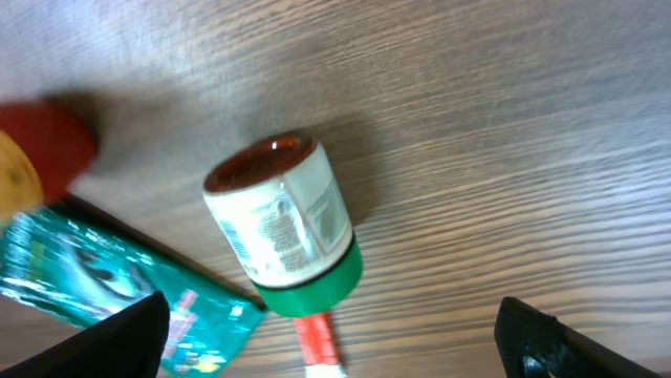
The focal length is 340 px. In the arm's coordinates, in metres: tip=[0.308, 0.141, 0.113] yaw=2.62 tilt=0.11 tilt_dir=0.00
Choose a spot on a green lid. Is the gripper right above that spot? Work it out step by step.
Green lid: at (308, 299)
Going straight down, the gripper lands at: (353, 149)
Error right in the image ≈ -0.017 m
Error up in the image ≈ -0.056 m
Image right, in the arm's axes = (cos(yaw), sin(yaw)) = (cos(2.62), sin(2.62)) = (-0.867, 0.498)
Image up, in the arm's axes = (-sin(yaw), cos(yaw)) = (-0.498, -0.867)
Move = error right × image right + error up × image up = -0.017 × (-0.867, 0.498) + (-0.056) × (-0.498, -0.867) = (0.043, 0.040) m
New position = tip + move = (0.308, 0.141) + (0.043, 0.040) = (0.351, 0.181) m
Distance to move = √(0.043² + 0.040²) = 0.059 m
Lined up (within 0.02 m)? 0.059 ≥ 0.02, so no
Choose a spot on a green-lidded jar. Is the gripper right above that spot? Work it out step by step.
Green-lidded jar: at (274, 198)
Going straight down, the gripper lands at: (353, 149)
Error right in the image ≈ -0.032 m
Error up in the image ≈ 0.000 m
Image right, in the arm's axes = (cos(yaw), sin(yaw)) = (cos(2.62), sin(2.62)) = (-0.867, 0.498)
Image up, in the arm's axes = (-sin(yaw), cos(yaw)) = (-0.498, -0.867)
Move = error right × image right + error up × image up = -0.032 × (-0.867, 0.498) + 0.000 × (-0.498, -0.867) = (0.028, -0.016) m
New position = tip + move = (0.308, 0.141) + (0.028, -0.016) = (0.336, 0.125) m
Distance to move = √(0.028² + (-0.016)²) = 0.032 m
Lined up (within 0.02 m)? 0.032 ≥ 0.02, so no
